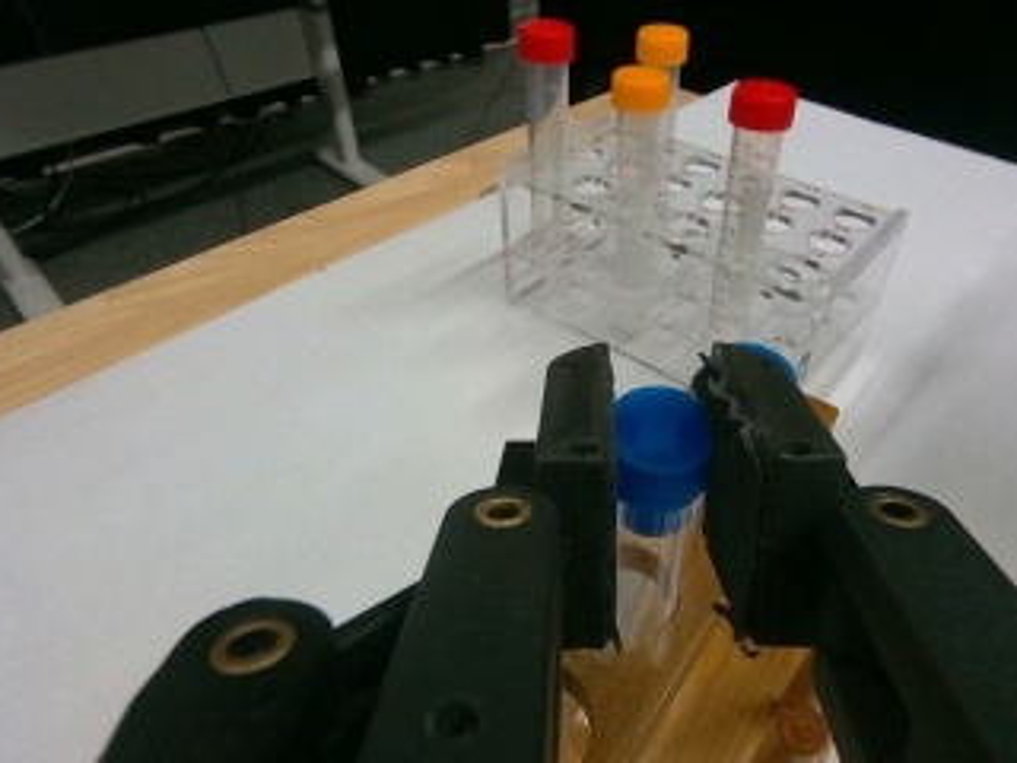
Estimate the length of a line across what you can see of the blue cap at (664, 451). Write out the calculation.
Real size ≈ 1.9 cm
Edge pixels: (664, 389), (664, 532)
Apparent size = 532 - 389 = 143 px
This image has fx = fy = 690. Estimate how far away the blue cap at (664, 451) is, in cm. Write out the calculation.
Depth = focal length * real size / apparent size = 690 * 1.9 / 143 = 9.2 cm
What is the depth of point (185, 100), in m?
1.459
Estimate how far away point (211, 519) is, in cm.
24.4
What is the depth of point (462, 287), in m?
0.354
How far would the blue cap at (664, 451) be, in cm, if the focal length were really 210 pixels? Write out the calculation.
Depth = focal length * real size / apparent size = 210 * 1.9 / 143 = 2.8 cm
